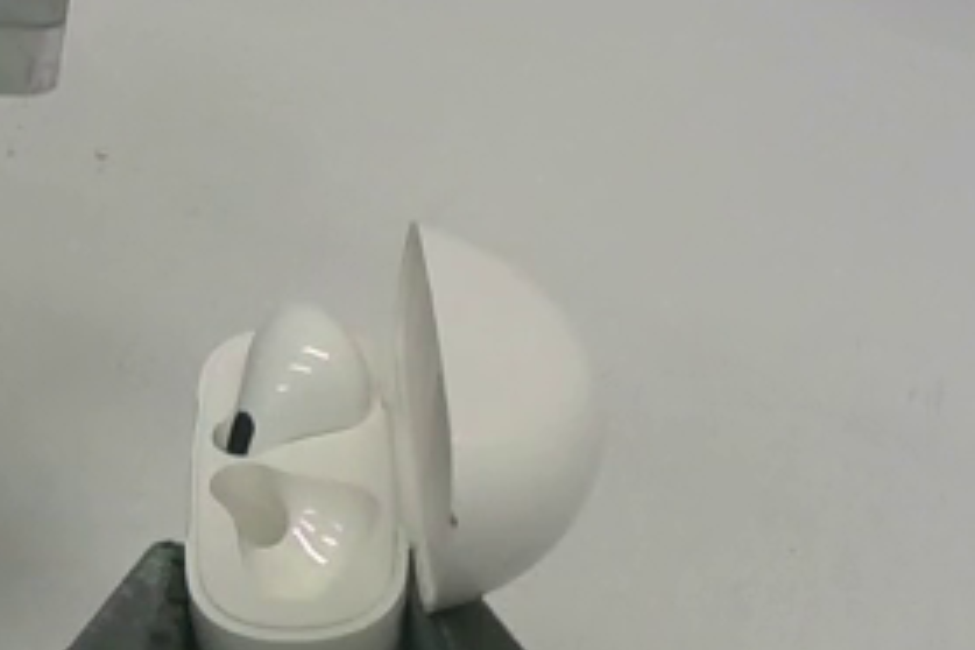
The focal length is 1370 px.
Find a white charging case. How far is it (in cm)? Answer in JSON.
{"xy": [456, 487], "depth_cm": 11.1}
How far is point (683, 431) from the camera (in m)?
0.364
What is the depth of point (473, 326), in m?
0.122
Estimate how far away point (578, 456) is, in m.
0.119
